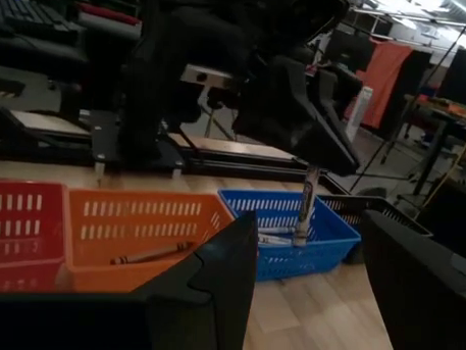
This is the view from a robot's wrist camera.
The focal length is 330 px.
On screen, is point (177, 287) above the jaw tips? no
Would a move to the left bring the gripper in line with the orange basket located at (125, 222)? yes
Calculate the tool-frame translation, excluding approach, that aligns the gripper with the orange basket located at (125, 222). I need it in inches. left: 7 / down: 5
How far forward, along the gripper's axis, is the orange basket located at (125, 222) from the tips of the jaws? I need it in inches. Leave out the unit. 8
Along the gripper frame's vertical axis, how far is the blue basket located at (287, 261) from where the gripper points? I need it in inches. down: 6
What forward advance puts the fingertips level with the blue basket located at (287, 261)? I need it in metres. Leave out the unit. 0.20
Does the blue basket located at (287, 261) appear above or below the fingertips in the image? below
